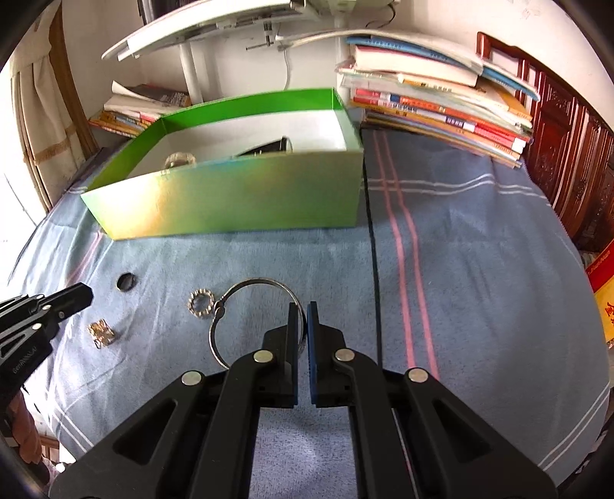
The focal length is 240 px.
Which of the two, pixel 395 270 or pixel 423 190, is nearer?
pixel 395 270

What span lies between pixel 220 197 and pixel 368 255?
12.3 cm

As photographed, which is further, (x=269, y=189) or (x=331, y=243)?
(x=331, y=243)

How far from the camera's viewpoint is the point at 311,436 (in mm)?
100

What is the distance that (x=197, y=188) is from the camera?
165mm

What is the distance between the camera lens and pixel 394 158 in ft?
0.869

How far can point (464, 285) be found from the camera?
0.154 m

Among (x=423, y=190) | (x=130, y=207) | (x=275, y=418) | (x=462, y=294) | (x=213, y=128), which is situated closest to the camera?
(x=275, y=418)

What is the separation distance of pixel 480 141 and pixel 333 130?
238 millimetres

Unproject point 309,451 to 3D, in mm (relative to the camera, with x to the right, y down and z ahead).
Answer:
(3, 110, 93)

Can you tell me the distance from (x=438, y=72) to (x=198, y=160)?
35.7cm

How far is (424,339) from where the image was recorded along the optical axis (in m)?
0.133

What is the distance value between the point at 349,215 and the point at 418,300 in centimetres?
8.6

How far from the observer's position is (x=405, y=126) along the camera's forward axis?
0.958 ft

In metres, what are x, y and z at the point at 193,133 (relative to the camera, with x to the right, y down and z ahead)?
(-0.174, -0.184, 0.314)

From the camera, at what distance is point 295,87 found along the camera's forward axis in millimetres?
473

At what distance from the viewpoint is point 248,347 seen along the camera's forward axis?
0.463ft

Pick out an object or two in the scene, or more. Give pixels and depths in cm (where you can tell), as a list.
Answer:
- wire bangle (221, 307)
- blue cloth (480, 269): 16.1 cm
